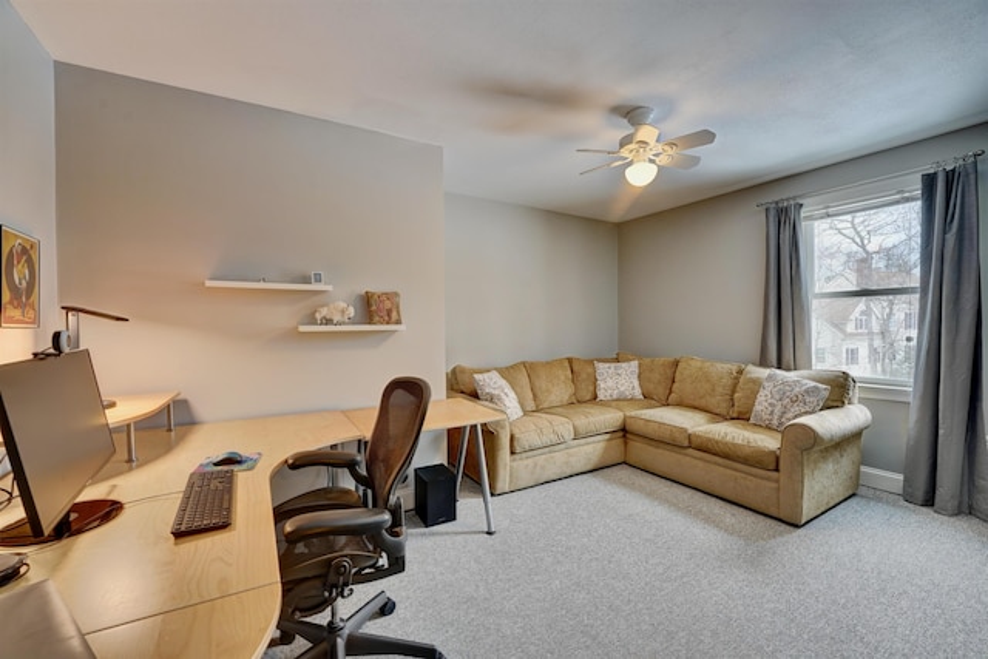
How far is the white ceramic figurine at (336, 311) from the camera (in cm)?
260.0
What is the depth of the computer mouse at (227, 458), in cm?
171.3
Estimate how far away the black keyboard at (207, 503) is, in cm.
129.4
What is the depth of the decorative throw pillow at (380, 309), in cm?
276.4
